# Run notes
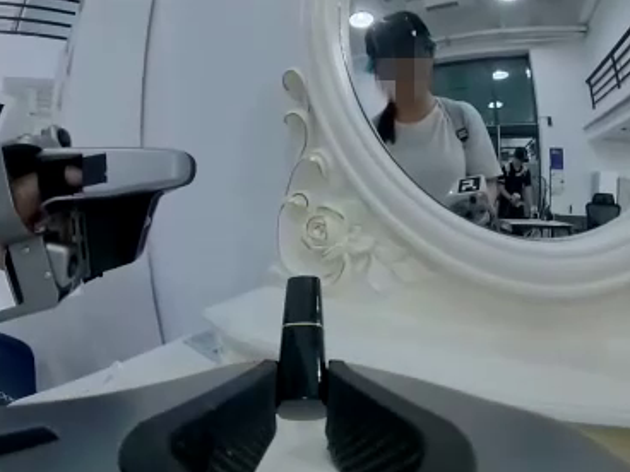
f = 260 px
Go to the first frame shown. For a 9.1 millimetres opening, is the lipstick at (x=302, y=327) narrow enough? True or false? False
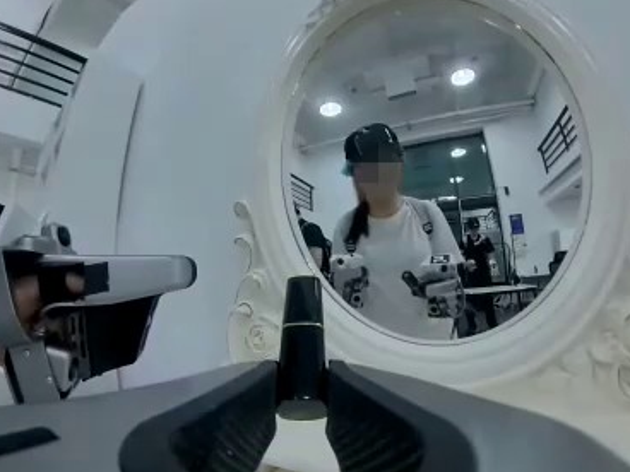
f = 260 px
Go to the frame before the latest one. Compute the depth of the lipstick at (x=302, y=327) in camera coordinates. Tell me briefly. From where the picture was taken, the lipstick at (x=302, y=327) is about 115 millimetres away.
